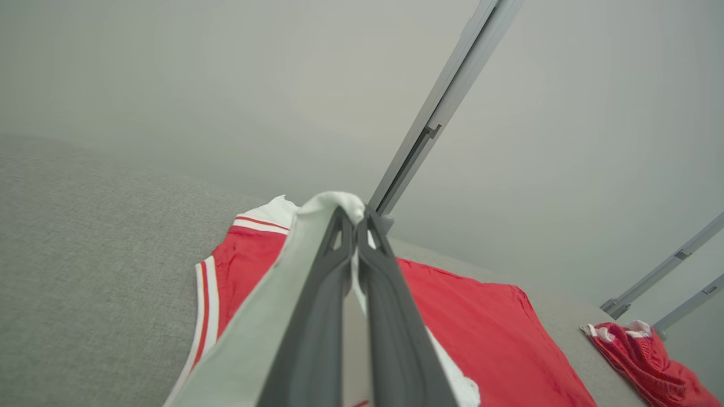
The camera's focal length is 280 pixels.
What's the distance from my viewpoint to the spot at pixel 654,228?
0.840 metres
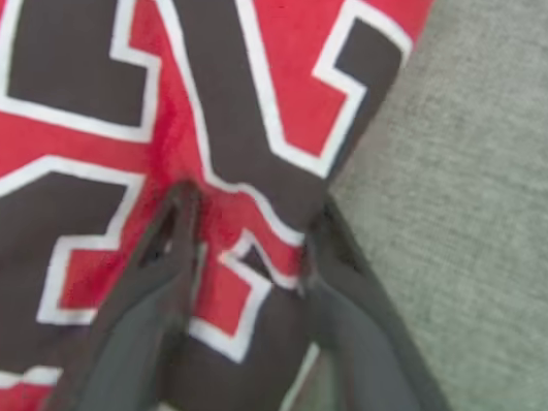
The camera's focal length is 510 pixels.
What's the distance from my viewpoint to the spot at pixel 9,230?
0.079 metres
